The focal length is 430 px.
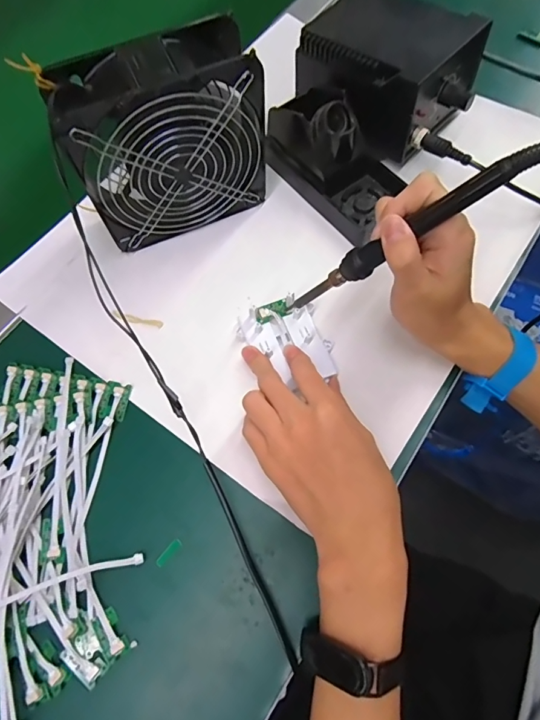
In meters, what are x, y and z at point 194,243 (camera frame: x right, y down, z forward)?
(-0.074, -0.114, 0.415)

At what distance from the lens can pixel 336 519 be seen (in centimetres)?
26.8

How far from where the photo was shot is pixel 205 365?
36.2 centimetres

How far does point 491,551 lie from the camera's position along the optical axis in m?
0.742

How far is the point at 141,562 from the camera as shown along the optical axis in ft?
0.983

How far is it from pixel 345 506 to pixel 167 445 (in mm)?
149

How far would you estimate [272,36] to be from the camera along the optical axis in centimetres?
54.0

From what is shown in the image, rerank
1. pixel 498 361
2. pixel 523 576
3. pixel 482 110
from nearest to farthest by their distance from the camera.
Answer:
pixel 498 361
pixel 482 110
pixel 523 576

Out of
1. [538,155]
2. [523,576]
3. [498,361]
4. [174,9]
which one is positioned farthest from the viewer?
[174,9]

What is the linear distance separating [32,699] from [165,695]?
8.3cm

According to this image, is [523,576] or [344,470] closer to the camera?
[344,470]

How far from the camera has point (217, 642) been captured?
0.290m

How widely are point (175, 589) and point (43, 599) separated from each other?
0.089 metres

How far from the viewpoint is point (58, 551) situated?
30.4 centimetres

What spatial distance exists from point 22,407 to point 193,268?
0.190 meters

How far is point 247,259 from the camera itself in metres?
0.405

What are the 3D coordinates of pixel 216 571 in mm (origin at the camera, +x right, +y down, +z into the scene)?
(-38, 152, 305)

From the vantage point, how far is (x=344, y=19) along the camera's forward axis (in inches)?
15.76

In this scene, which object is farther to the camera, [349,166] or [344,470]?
[349,166]

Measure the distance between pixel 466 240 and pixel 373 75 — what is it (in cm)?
21.1

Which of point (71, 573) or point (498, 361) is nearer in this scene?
point (71, 573)

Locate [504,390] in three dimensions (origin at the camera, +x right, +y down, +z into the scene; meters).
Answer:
(0.181, 0.023, 0.334)

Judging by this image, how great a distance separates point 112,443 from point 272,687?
204mm
